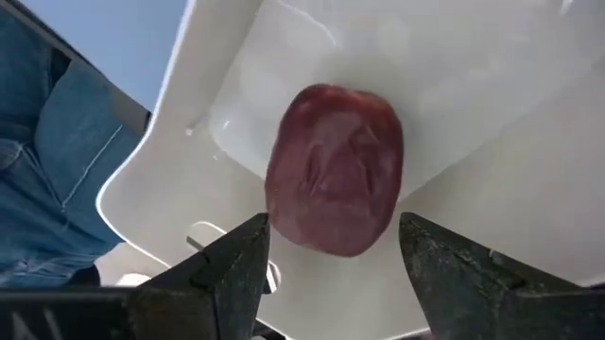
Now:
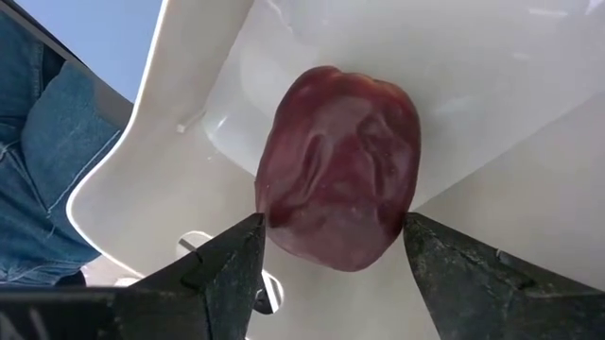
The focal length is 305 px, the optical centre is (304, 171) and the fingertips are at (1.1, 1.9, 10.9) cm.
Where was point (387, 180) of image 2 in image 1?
[376, 180]
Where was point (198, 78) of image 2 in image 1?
[204, 87]
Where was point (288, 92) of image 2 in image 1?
[290, 106]
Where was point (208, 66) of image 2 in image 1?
[214, 76]
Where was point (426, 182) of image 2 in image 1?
[410, 177]
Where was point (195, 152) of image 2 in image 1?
[202, 151]
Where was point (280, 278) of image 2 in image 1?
[278, 263]
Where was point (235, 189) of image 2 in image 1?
[239, 185]
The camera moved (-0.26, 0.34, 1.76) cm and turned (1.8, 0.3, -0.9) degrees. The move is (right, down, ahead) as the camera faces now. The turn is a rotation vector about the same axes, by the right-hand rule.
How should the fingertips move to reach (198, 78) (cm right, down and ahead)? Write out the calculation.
Match in image 1: (204, 87)
Lens distortion: small
With the camera's turn undone = (204, 87) rotated by (-1.8, -0.3, 0.9) degrees = (204, 96)
Shift in y = 96 − 78 = 18 px
Pixels from centre = 96 − 171 = -75 px
Depth = (focal length × move down − pixels from centre × move ahead) / shift = (305 × 0.34 − (-75) × 1.76) / 18 = (103.7 − (-132)) / 18 = 235.7 / 18 = 13.1 cm
Right of the camera = (x − centre x) × depth / focal length = (198 − 304) × 13.1 / 305 = -4.6 cm
Down from the camera = (y − centre y) × depth / focal length = (78 − 171) × 13.1 / 305 = -4.0 cm
From the fingertips = (right, down, depth) − fingertips = (-4.6, -4.0, 13.1) − (1.1, 1.9, 10.9) = (-5.7, -5.9, 2.2) cm
Between the fingers? no
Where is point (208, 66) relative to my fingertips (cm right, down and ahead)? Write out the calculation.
Match in image 1: (214, 76)
Lens distortion: small
With the camera's turn undone = (214, 76) rotated by (-1.8, -0.3, 0.9) degrees = (215, 85)
Shift in y = 85 − 66 = 19 px
Pixels from centre = 85 − 171 = -86 px
Depth = (focal length × move down − pixels from centre × move ahead) / shift = (305 × 0.34 − (-86) × 1.76) / 19 = (103.7 − (-151.36)) / 19 = 255.06 / 19 = 13.4 cm
Right of the camera = (x − centre x) × depth / focal length = (208 − 304) × 13.4 / 305 = -4.2 cm
Down from the camera = (y − centre y) × depth / focal length = (66 − 171) × 13.4 / 305 = -4.6 cm
From the fingertips = (right, down, depth) − fingertips = (-4.2, -4.6, 13.4) − (1.1, 1.9, 10.9) = (-5.3, -6.5, 2.5) cm
Between the fingers? no
